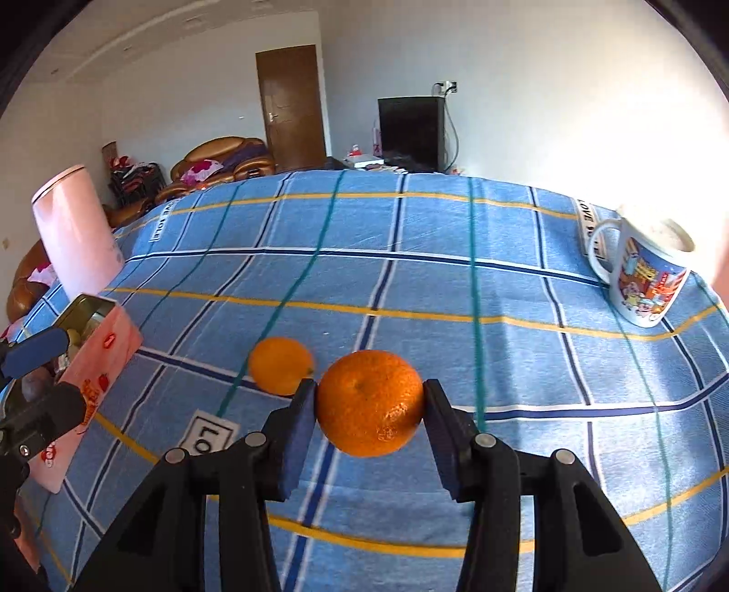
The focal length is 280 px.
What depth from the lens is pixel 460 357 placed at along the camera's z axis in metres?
0.175

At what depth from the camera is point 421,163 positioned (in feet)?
4.791

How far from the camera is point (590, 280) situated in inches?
8.96

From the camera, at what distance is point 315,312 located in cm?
22.0

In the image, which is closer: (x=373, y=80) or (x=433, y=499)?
(x=433, y=499)

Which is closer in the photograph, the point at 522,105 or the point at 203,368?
the point at 203,368

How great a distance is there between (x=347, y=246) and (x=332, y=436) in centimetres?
21.3

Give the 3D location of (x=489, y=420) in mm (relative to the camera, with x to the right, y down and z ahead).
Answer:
(68, 60, 138)

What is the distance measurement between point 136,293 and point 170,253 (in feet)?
0.268

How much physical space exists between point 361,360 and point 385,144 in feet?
6.840

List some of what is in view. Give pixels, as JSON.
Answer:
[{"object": "pink tin", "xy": [105, 346]}, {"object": "printed mug", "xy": [647, 278]}, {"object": "tall pink jug", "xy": [78, 237]}]

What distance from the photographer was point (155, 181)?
265.2cm

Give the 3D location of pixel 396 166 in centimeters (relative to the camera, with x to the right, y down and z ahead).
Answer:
(19.9, -102.3, 175.1)

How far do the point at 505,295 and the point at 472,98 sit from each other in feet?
4.696

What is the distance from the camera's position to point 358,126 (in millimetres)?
2566

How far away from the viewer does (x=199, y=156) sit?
2.683 m

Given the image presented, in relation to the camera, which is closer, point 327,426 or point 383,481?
point 327,426

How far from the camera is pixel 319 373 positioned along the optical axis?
177 mm
